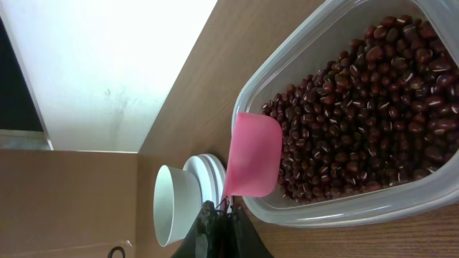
I need the length of the pink scoop. Reply in plain English.

Somewhere around 1.6 inches.

the pink scoop how wide
Reply in plain English.

I'd estimate 1.0 inches.

